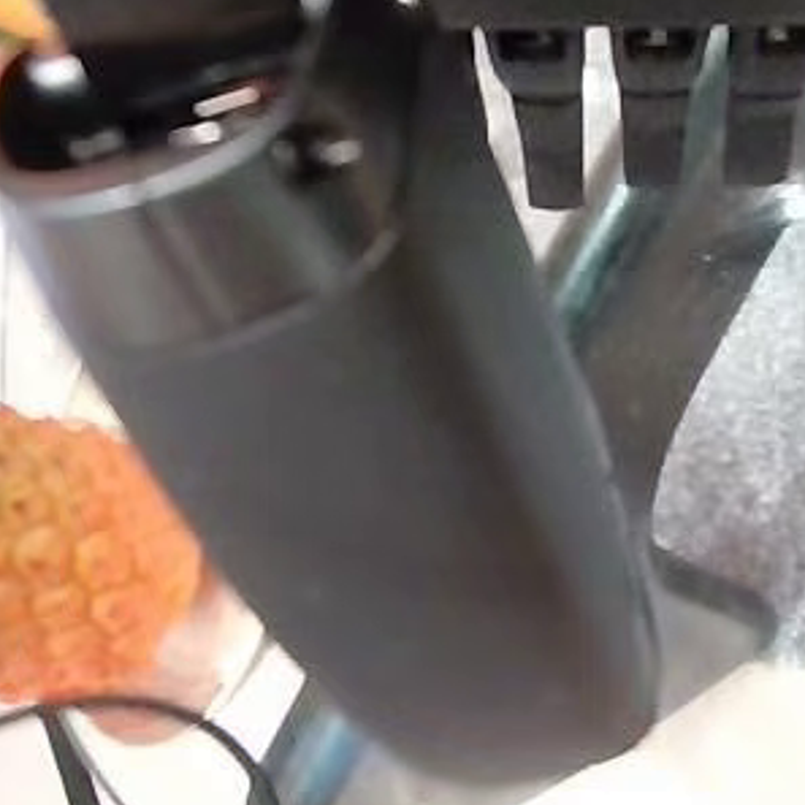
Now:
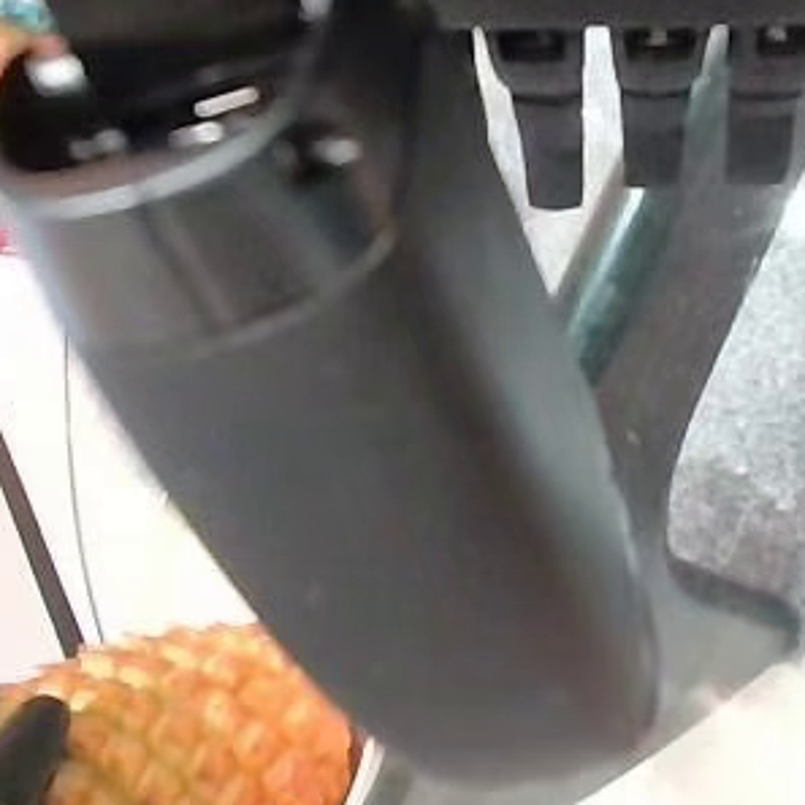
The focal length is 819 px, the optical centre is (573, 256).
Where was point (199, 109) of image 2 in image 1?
on the gripper
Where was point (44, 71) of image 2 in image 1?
on the gripper
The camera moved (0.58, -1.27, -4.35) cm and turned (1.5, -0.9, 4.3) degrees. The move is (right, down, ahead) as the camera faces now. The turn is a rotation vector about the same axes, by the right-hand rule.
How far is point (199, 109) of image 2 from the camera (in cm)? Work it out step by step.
In image 1: it moves with the camera, so can't triangulate
Estimated depth ≈ 6.0 cm
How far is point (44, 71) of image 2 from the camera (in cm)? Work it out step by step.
In image 1: it moves with the camera, so can't triangulate
Estimated depth ≈ 6.1 cm
